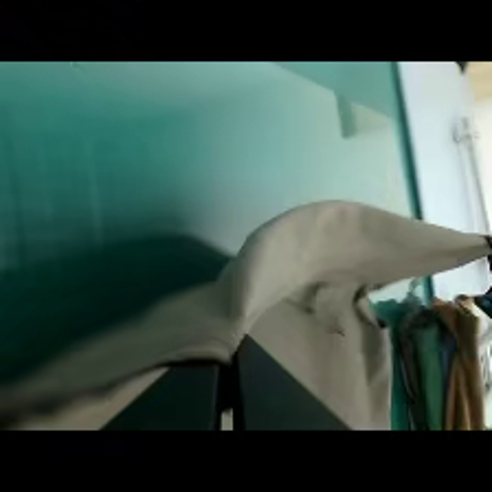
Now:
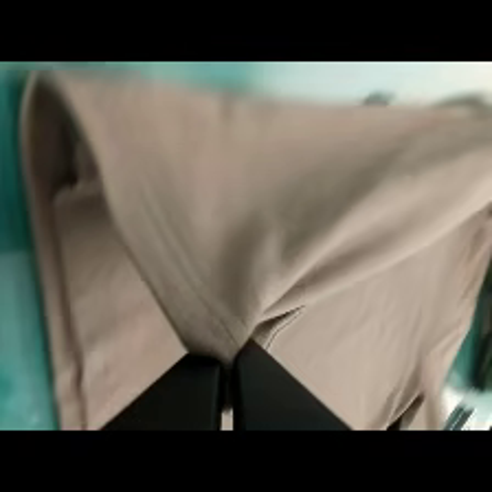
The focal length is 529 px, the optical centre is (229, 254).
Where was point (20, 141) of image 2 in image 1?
out of view
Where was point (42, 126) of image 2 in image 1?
out of view
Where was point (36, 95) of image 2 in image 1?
out of view
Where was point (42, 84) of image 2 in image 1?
out of view
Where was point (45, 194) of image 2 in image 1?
out of view
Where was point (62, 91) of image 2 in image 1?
out of view
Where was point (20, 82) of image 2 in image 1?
out of view
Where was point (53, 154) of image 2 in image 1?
out of view
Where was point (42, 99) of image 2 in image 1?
out of view
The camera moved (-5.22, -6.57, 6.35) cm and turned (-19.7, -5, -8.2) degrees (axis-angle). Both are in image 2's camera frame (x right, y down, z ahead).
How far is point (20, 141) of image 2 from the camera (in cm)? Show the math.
Same point in image 1: out of view, so can't triangulate
Estimated depth ≈ 20.4 cm
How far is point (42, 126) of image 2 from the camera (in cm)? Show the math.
Same point in image 1: out of view, so can't triangulate
Estimated depth ≈ 20.6 cm
